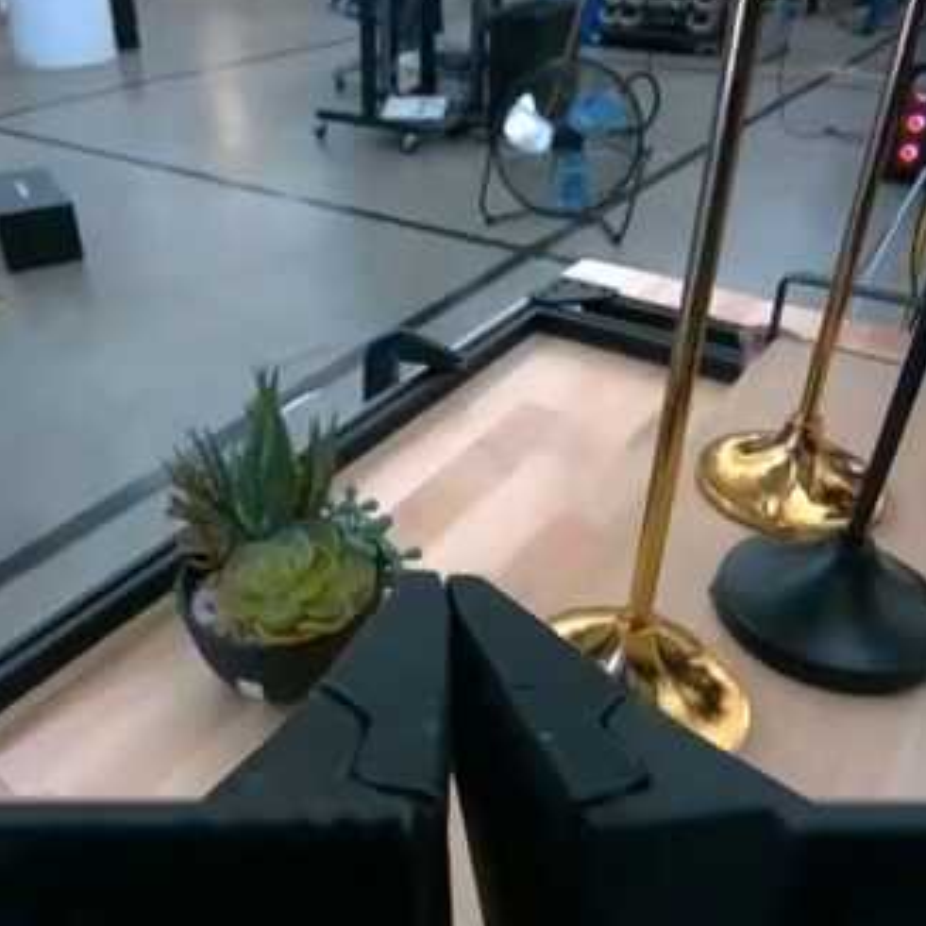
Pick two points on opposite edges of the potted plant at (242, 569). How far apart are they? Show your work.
Physical size ≈ 9.8 cm
Opposite edges: (188, 624), (332, 480)
Apparent size = √((332 − 188)² + (624 − 480)²) = 204 px
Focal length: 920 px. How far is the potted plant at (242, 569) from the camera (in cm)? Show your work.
Distance = focal length × physical size / apparent size = 920 × 9.8 / 204 = 44.2 cm
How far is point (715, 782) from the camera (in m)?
0.060
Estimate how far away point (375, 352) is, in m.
0.727
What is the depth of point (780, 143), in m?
4.272
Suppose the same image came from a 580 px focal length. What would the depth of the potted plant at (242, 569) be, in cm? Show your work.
Distance = focal length × physical size / apparent size = 580 × 9.8 / 204 = 27.9 cm
